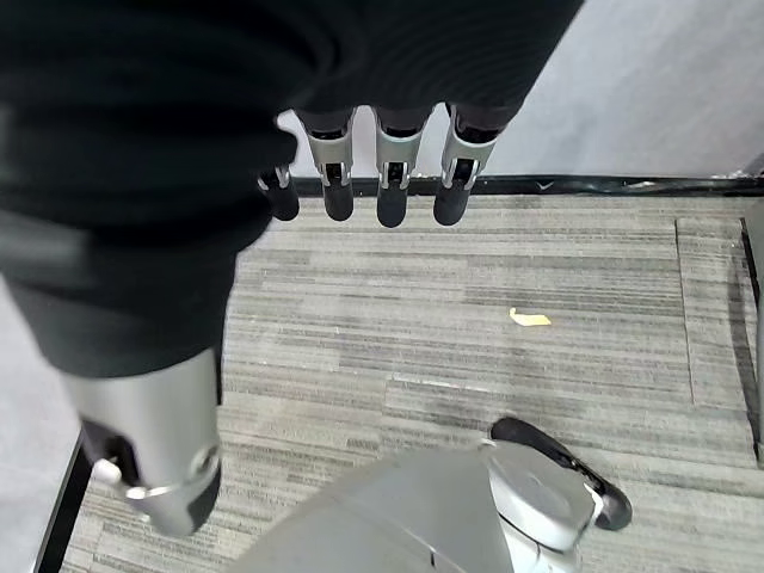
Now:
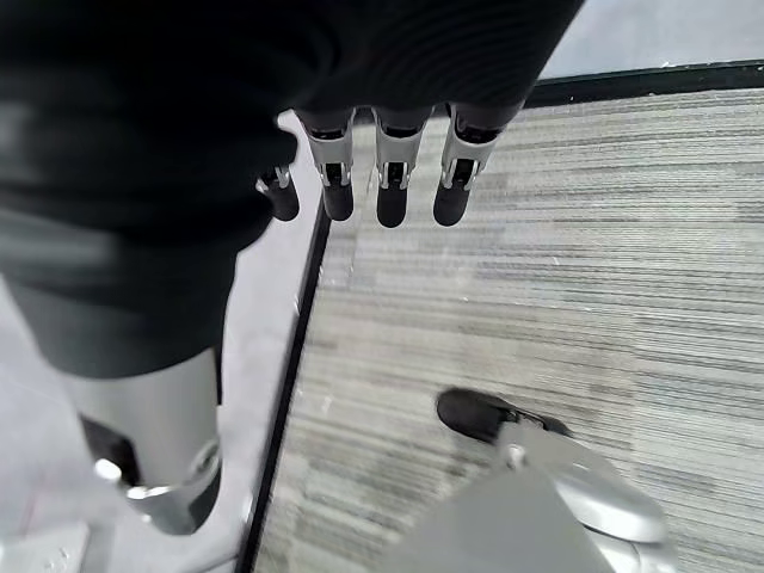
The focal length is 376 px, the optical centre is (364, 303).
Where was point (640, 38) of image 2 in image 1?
hidden
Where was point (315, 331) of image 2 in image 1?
hidden
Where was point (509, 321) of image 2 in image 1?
[295, 383]
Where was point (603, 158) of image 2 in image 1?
[377, 246]
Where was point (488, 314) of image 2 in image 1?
[280, 377]
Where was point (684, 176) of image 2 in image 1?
[429, 265]
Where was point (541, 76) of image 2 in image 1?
hidden
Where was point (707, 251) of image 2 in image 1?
[439, 327]
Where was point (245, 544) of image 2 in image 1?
out of view
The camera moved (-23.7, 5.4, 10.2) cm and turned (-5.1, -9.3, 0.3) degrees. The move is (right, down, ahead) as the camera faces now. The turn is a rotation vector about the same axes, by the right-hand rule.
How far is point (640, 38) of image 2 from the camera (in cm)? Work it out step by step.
Match in image 1: hidden, so can't triangulate
Estimated depth ≈ 53.0 cm
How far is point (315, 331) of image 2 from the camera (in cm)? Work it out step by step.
Match in image 1: hidden, so can't triangulate
Estimated depth ≈ 72.6 cm
